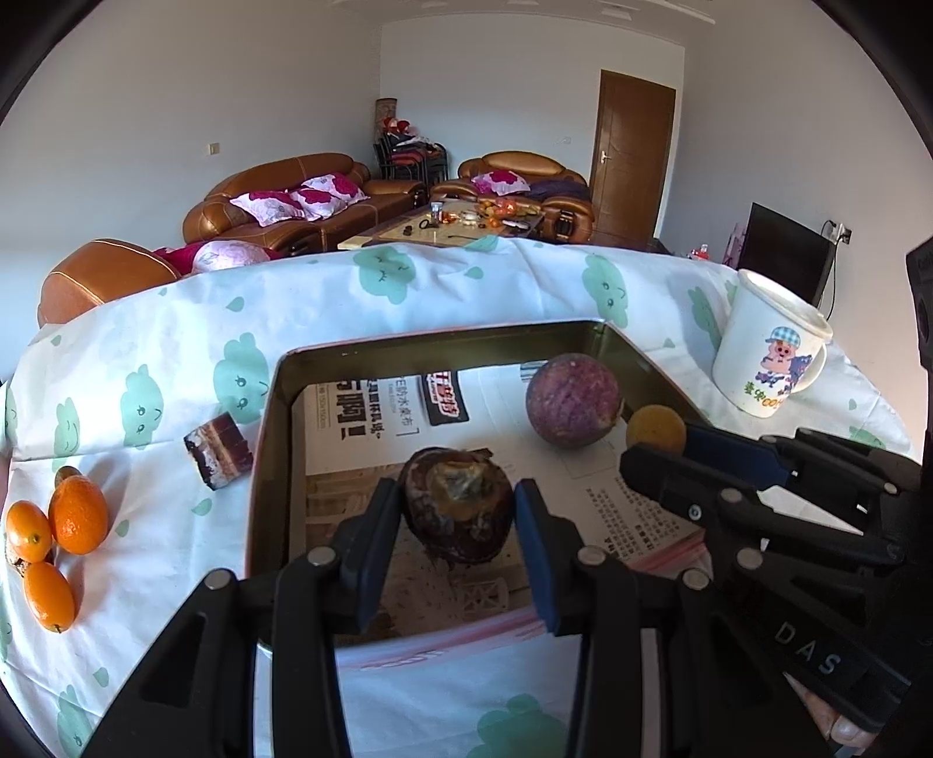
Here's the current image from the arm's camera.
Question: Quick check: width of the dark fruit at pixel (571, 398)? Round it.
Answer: 5 centimetres

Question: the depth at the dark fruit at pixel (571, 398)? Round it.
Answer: 16 centimetres

